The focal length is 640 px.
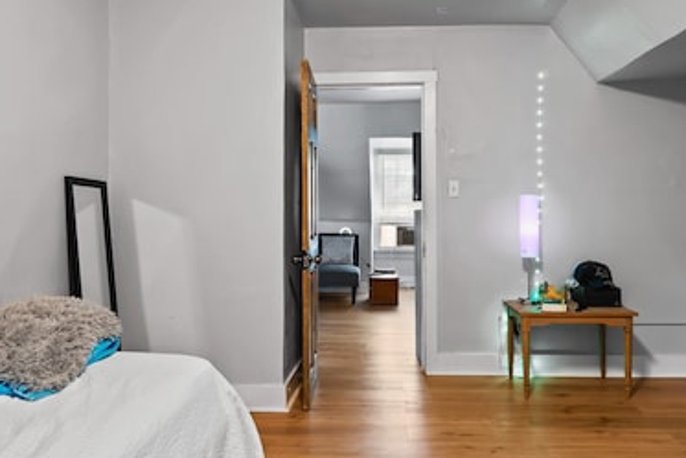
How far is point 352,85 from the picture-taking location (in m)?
4.48

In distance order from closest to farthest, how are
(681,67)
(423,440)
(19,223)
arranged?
(19,223), (423,440), (681,67)

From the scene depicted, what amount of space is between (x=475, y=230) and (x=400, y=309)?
9.36 feet

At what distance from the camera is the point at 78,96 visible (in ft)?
10.7

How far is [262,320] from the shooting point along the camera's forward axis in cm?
368

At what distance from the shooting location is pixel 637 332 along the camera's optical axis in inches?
174

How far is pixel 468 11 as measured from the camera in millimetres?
4073

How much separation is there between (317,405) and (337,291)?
4183 millimetres

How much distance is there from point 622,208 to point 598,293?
2.26 feet

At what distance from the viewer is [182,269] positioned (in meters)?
3.69

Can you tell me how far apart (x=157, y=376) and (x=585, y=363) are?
3245mm

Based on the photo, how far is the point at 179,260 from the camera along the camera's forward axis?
369 centimetres

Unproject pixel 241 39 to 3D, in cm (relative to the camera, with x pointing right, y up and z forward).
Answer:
(-58, 109, 361)

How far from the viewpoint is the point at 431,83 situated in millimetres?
4441

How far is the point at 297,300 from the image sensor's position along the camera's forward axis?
13.6 feet

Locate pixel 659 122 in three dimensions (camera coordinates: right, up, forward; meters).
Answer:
(2.17, 0.74, 4.38)

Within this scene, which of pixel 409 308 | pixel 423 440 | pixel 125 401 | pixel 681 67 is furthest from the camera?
pixel 409 308

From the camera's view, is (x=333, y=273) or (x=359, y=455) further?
(x=333, y=273)

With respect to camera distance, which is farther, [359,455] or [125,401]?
[359,455]

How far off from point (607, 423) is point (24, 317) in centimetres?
287

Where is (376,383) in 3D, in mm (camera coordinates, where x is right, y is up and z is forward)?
(216, -998, 4290)

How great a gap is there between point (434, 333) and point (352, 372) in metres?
0.64

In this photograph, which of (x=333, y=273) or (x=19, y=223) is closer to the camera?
(x=19, y=223)
